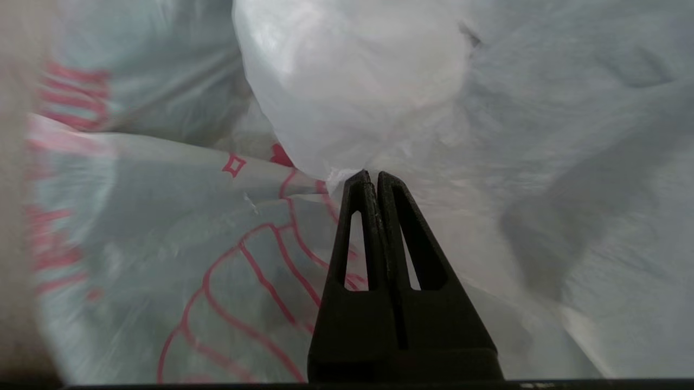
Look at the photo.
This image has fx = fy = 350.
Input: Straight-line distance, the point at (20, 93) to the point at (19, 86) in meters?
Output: 0.008 m
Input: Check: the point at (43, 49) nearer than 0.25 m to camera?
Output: Nope
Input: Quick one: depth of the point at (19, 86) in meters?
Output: 0.378 m
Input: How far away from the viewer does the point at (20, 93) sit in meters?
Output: 0.379 m
